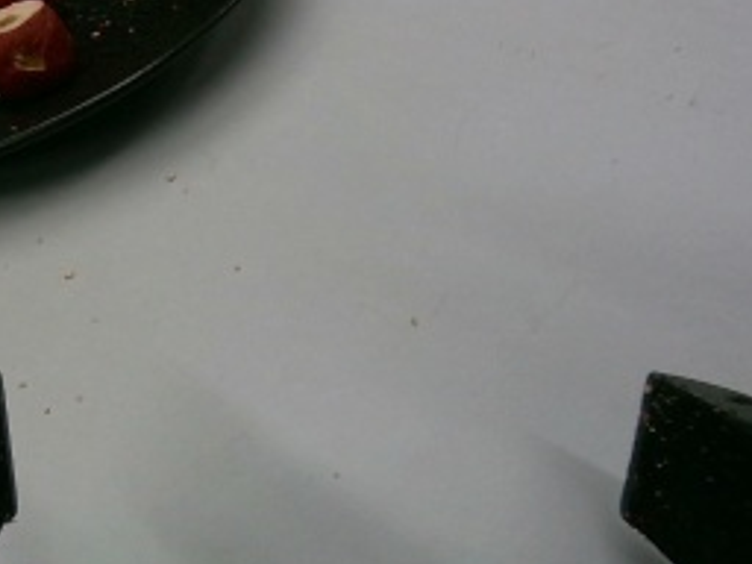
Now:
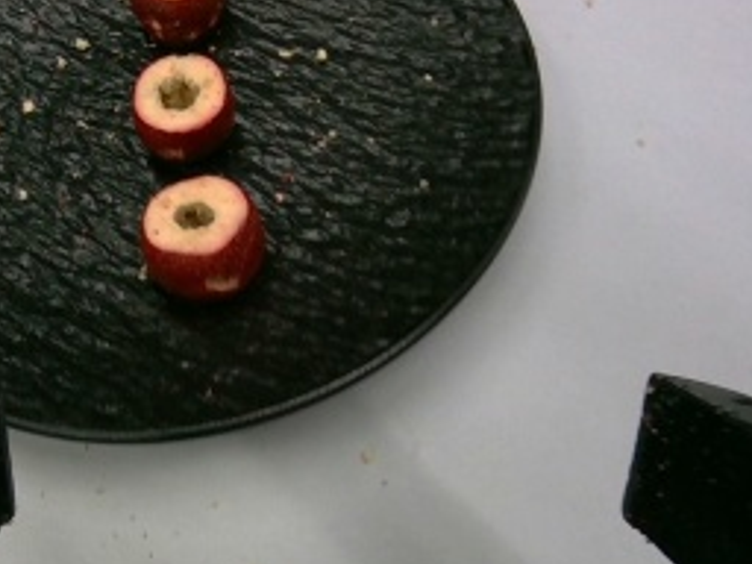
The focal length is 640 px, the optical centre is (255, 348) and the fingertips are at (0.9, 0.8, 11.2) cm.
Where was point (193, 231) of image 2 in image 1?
[1, 27]
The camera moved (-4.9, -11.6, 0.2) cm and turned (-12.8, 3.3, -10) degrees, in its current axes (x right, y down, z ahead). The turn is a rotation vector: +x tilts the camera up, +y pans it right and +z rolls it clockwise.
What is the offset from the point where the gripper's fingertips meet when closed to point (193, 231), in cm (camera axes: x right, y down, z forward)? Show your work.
Match in image 1: (1, 27)
Lens distortion: small
With the camera's turn undone = (1, 27) rotated by (12.8, -3.3, 10) degrees = (-4, -244)
Shift in y = -244 - 231 = -475 px
Pixels from centre = -244 - 348 = -592 px
Depth = (focal length * move down - pixels from centre * move ahead) / shift = (640 * (-11.6) - (-592) * 0.2) / (-475) = (-7424 - (-118.4)) / (-475) = -7305.6 / (-475) = 15.4 cm
Right of the camera = (x - centre x) * depth / focal length = (193 - 255) * 15.4 / 640 = -1.5 cm
Down from the camera = (y - centre y) * depth / focal length = (231 - 348) * 15.4 / 640 = -2.8 cm
Offset = (right, down, depth) - fingertips = (-1.5, -2.8, 15.4) - (0.9, 0.8, 11.2) = (-2.4, -3.6, 4.2) cm
Between the fingers? no
